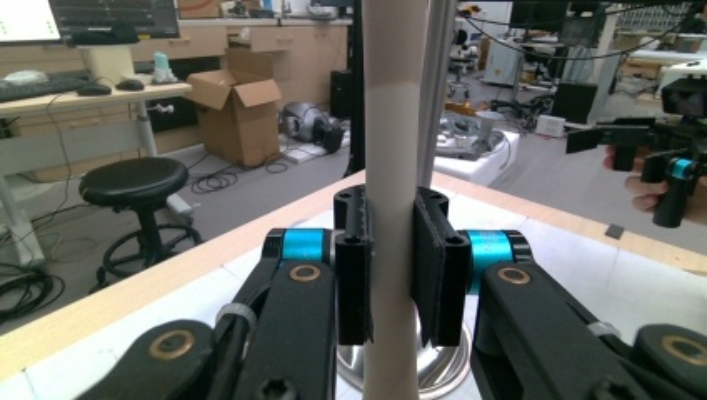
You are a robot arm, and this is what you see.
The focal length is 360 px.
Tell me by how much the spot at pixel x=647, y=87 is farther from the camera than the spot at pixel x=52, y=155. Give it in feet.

6.4 ft

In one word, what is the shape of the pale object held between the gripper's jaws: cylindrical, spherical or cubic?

Cylindrical

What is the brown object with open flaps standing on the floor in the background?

A cardboard box

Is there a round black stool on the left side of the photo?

Yes, there is.

